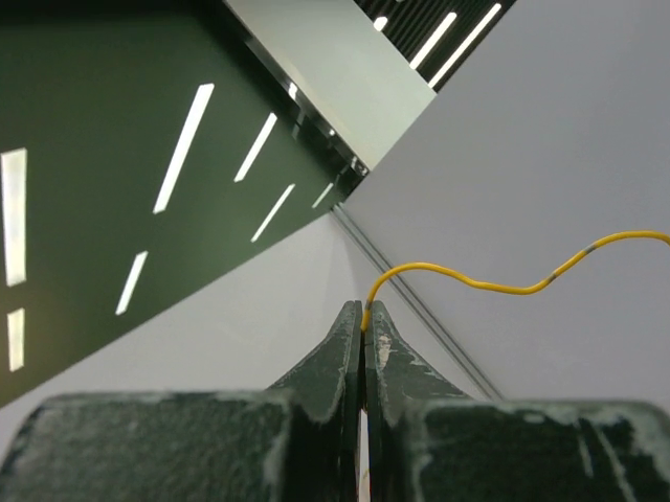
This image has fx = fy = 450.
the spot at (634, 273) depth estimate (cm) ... 79.6
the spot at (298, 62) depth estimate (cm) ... 307.8
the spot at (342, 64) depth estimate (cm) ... 328.8
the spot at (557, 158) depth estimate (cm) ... 79.6
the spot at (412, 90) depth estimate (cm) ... 355.5
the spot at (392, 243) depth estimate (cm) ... 112.3
